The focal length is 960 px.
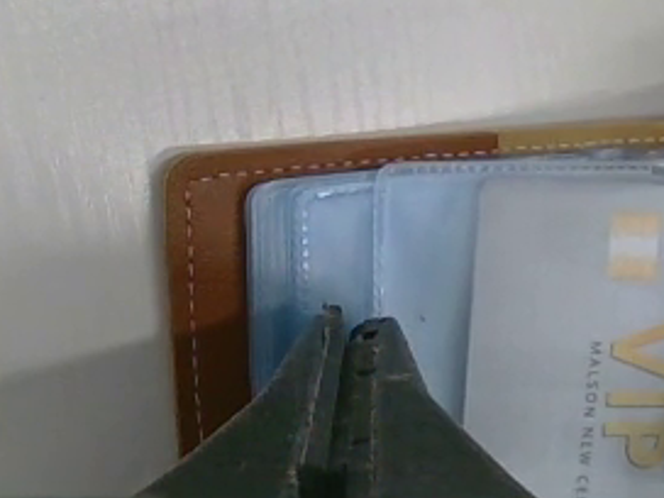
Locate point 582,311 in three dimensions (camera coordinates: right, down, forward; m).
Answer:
(0.041, 0.010, 0.155)

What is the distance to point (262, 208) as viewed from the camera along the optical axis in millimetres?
145

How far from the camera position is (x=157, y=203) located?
0.144 meters

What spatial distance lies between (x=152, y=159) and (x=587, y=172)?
70 mm

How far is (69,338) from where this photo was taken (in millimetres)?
142

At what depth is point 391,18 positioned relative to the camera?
15.4 cm

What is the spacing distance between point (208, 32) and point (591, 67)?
0.245ft

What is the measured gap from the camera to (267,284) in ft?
0.481

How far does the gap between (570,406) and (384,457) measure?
7.8 centimetres

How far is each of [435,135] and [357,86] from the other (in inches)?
0.68

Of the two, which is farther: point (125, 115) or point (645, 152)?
point (645, 152)

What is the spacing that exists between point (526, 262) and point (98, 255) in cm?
6.6

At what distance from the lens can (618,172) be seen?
0.514ft

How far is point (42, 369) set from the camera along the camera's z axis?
14.2cm

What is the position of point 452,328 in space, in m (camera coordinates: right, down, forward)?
(0.020, 0.013, 0.156)

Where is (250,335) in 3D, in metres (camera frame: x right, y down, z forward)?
(-0.012, 0.013, 0.149)

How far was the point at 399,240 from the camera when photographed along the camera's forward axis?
15.1cm

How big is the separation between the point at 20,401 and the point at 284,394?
5.2 centimetres

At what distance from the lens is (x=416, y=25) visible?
0.157 m
